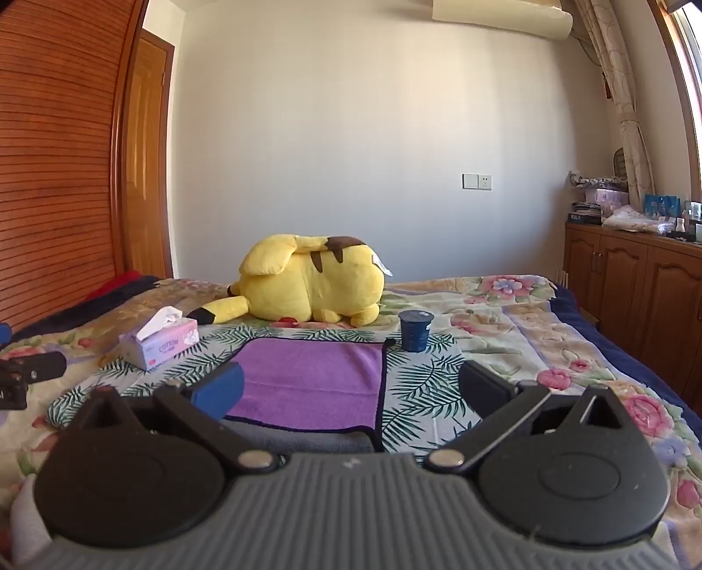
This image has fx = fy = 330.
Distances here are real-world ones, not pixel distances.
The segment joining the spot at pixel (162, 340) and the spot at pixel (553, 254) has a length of 1.91 m.
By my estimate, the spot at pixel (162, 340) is 0.52 m from the camera.
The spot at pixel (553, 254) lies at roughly 1.64 m from the camera.
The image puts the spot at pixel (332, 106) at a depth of 1.59 m.
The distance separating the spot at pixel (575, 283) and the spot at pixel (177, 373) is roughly 1.83 m.
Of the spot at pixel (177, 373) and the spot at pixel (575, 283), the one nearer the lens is the spot at pixel (177, 373).
